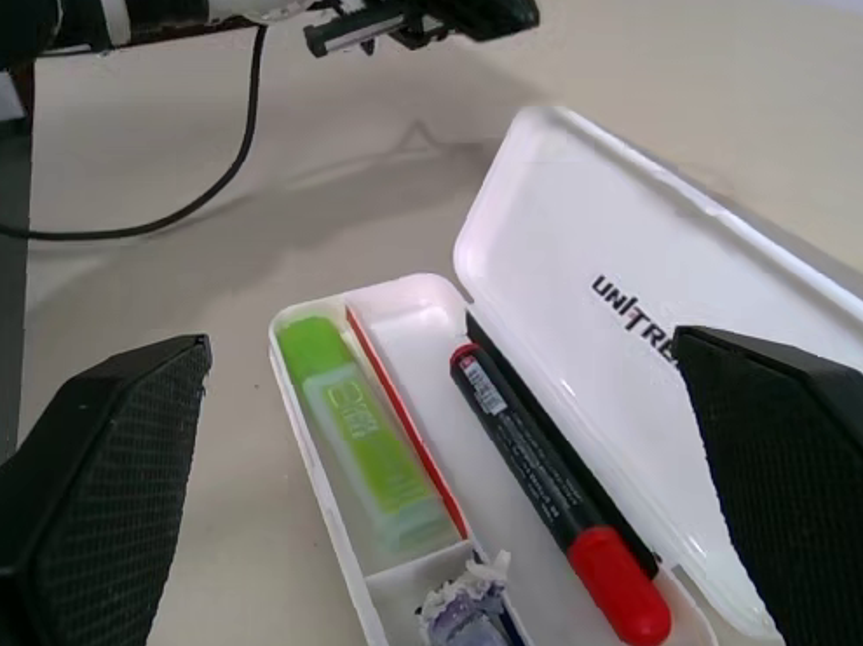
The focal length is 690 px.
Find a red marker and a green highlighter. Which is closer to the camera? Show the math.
Red marker: pixel (637, 613), depth ~ 19.7 cm
Green highlighter: pixel (393, 488), depth ~ 23.4 cm
Comparison: 19.7 < 23.4
Answer: red marker
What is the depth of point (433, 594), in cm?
20.9
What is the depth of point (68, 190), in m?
0.436
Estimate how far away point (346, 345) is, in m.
0.289
